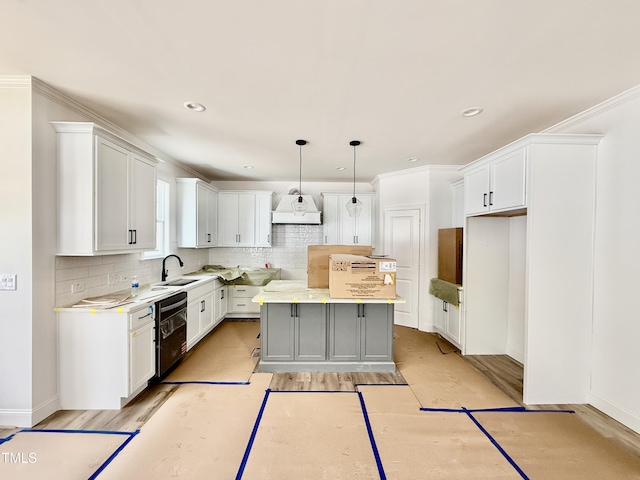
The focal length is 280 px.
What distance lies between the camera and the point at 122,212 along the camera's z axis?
8.77 ft

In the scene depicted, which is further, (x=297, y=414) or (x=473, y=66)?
(x=297, y=414)

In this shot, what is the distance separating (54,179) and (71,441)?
2.01m

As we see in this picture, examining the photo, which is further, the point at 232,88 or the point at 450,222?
the point at 450,222

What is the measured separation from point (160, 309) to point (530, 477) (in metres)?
3.22

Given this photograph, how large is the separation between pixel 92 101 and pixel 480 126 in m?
3.67

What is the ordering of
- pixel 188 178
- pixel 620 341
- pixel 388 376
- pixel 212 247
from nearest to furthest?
pixel 620 341, pixel 388 376, pixel 188 178, pixel 212 247

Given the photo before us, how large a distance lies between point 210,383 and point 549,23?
3.80m

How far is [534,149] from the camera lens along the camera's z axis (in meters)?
2.42

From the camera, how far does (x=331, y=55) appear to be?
5.80 ft

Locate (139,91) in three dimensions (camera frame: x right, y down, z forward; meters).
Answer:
(-1.44, -1.18, 2.22)

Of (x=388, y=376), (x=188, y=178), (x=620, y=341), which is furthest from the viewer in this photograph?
(x=188, y=178)

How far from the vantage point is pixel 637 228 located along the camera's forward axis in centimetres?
218

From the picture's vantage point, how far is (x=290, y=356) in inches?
125

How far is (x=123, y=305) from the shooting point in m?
2.47

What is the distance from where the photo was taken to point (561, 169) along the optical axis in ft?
8.01

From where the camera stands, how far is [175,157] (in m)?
4.13

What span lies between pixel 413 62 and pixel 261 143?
2.09 meters

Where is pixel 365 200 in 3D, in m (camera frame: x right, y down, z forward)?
(0.89, -0.78, 5.47)

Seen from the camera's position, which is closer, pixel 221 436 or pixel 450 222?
pixel 221 436

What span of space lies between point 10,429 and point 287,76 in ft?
11.0

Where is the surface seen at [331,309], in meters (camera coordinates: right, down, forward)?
(0.13, 0.79, 3.17)

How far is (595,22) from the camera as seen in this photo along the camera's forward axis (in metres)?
1.49
